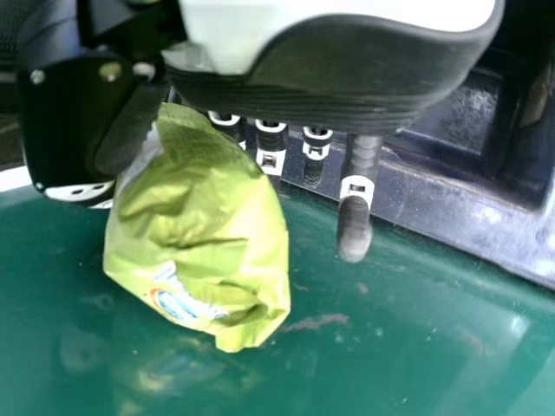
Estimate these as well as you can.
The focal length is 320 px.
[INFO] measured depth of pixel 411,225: 8.4 in.
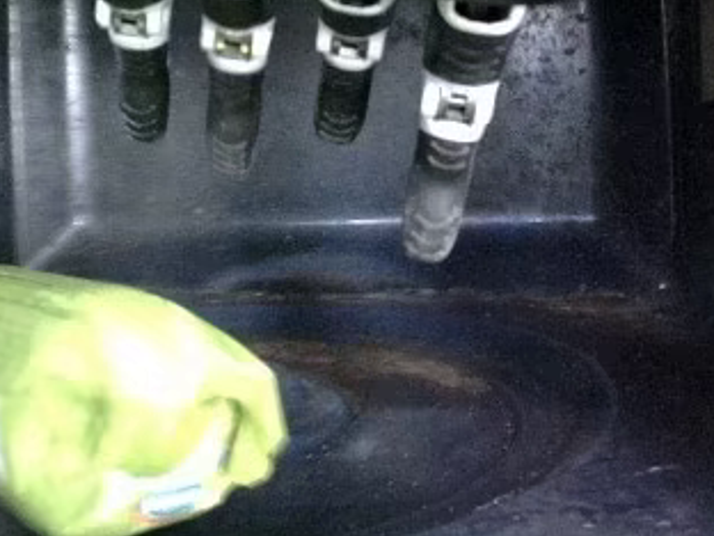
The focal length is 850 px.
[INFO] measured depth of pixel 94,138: 16.5 in.
